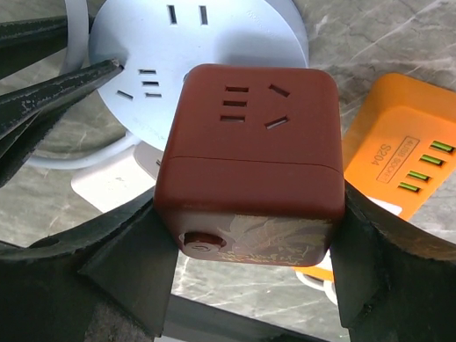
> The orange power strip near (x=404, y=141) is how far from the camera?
About 16.8 cm
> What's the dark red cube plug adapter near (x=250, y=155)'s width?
About 5.5 cm
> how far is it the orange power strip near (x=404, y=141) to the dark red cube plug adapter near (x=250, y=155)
About 9.5 cm
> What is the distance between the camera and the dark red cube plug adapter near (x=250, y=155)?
About 10.5 cm
